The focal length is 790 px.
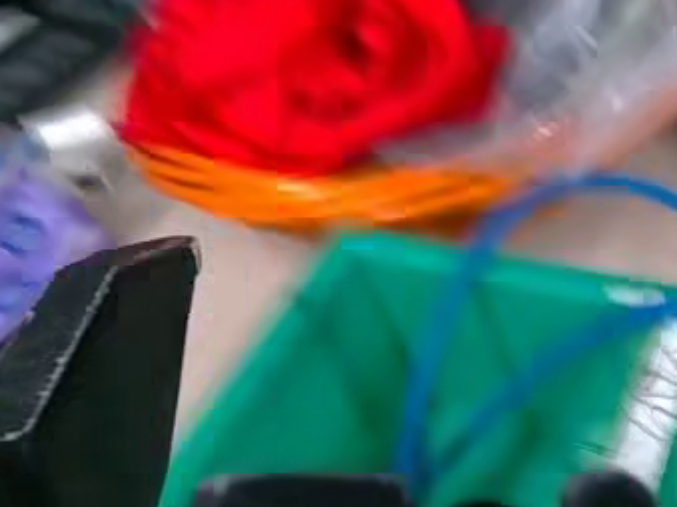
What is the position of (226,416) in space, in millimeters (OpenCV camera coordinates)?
(-28, 41, 202)

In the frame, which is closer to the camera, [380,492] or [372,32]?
[380,492]

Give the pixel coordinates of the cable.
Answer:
[452, 296]

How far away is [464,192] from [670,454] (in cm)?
10.2

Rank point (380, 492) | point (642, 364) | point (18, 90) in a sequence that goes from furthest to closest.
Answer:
point (18, 90) → point (642, 364) → point (380, 492)

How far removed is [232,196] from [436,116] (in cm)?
8.3

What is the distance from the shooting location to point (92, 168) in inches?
16.02

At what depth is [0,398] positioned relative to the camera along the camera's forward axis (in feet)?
0.210

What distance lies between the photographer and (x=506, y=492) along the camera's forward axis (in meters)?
0.211

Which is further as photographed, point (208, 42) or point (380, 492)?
point (208, 42)

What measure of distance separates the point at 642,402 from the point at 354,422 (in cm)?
9.2

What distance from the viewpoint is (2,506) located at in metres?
0.062

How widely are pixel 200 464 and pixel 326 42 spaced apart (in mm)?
168

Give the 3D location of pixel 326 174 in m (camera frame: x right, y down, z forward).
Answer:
(-0.004, -0.027, 0.269)

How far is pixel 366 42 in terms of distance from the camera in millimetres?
289

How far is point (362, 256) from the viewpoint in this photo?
0.774ft

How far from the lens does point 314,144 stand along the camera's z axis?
0.885ft

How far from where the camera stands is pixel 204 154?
1.005 feet
